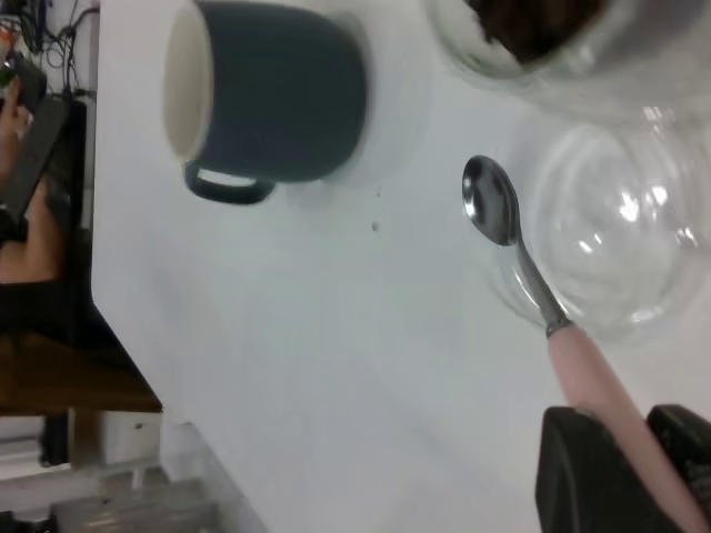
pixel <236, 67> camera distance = 13 inches
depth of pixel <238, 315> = 21 inches
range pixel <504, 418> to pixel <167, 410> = 19 inches
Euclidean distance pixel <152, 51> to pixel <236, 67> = 16 inches
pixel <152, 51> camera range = 27 inches
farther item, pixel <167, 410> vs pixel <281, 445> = pixel <167, 410>
